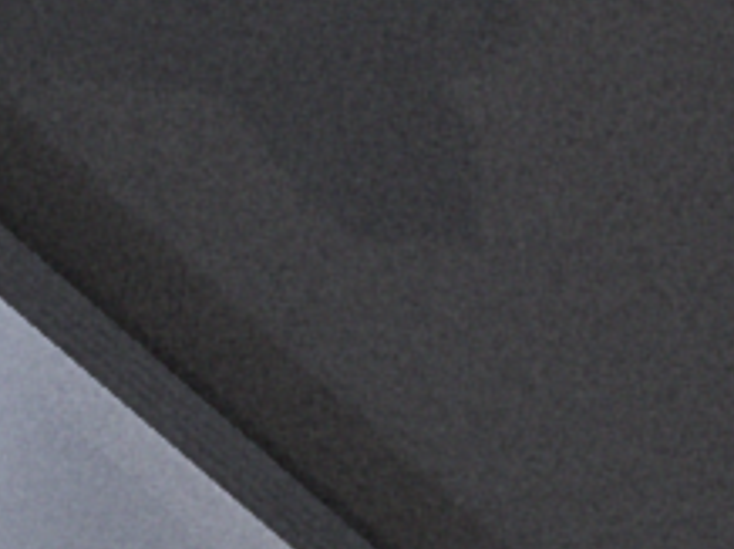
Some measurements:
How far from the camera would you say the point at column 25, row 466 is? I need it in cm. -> 17.0 centimeters.
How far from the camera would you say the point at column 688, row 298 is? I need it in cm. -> 15.6 centimeters.
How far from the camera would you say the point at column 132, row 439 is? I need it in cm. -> 15.6 centimeters.
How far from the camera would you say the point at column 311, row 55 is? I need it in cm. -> 15.4 centimeters.
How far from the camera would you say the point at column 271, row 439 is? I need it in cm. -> 16.8 centimeters.
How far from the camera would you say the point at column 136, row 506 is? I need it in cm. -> 16.9 centimeters.
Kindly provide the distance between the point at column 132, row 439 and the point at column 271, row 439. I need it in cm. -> 1.8 centimeters.
